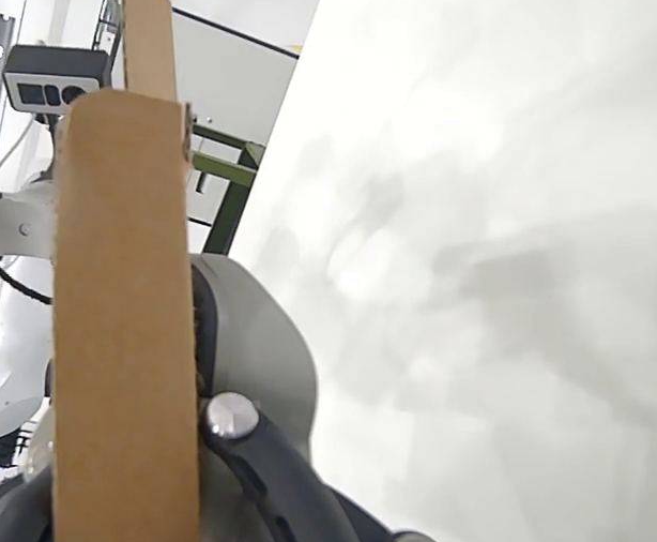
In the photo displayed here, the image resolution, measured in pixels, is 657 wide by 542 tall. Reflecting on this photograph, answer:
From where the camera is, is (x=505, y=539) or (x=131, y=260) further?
(x=505, y=539)

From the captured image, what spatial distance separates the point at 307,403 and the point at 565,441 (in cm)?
17.7

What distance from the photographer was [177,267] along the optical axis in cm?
7.6

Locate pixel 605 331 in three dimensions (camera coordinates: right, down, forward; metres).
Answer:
(0.111, 0.024, 0.237)

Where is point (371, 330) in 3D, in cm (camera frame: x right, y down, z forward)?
(2.8, 4.1, 37.9)

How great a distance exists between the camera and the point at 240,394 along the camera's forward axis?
9.6 centimetres

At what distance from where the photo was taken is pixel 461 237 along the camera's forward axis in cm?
32.5

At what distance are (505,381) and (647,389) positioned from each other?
67mm

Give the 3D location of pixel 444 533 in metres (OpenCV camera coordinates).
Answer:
(0.060, 0.136, 0.279)

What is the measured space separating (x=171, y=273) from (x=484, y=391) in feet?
0.781

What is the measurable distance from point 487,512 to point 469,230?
15.1 cm

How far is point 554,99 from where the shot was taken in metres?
0.291

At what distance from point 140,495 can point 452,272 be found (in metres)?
0.276

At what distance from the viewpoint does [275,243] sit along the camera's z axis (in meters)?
0.569

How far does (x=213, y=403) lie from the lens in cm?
8.5

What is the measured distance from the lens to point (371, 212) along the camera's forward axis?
0.415m

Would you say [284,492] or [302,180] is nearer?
[284,492]

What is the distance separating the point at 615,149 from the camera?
0.254 metres

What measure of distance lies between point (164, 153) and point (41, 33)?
23.098ft

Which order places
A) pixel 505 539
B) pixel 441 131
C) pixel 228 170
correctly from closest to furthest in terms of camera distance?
pixel 505 539 < pixel 441 131 < pixel 228 170

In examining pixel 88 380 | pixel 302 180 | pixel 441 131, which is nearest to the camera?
pixel 88 380

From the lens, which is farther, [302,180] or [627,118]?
[302,180]

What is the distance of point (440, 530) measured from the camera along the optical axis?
0.282 metres
